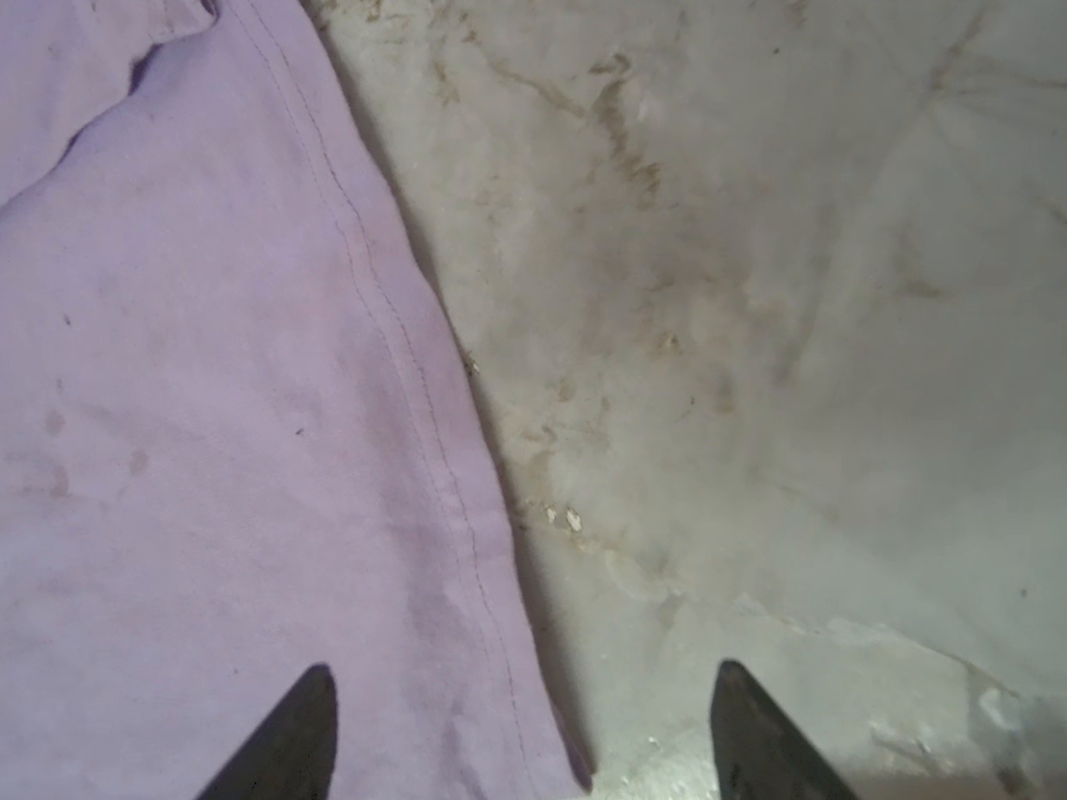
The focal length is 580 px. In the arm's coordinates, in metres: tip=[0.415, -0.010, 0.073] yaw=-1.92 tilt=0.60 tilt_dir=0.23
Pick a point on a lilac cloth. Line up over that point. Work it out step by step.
Lilac cloth: pixel (131, 481)
Spot straight below the gripper: (595, 583)
Offset right in the picture ≈ -0.158 m
Offset up in the picture ≈ 0.017 m
Picture right, in the arm's axes = (cos(yaw), sin(yaw)) = (cos(-1.92), sin(-1.92)) = (-0.342, -0.940)
Picture up, in the arm's axes = (-sin(yaw), cos(yaw)) = (0.940, -0.342)
Move = offset right × picture right + offset up × picture up = -0.158 × (-0.342, -0.940) + 0.017 × (0.940, -0.342) = (0.070, 0.143) m
Goal = tip + move = (0.415, -0.010) + (0.070, 0.143) = (0.485, 0.133) m
Distance to move = √(0.070² + 0.143²) = 0.159 m
Lined up already (within 0.02 m)? 0.159 ≥ 0.02, so no
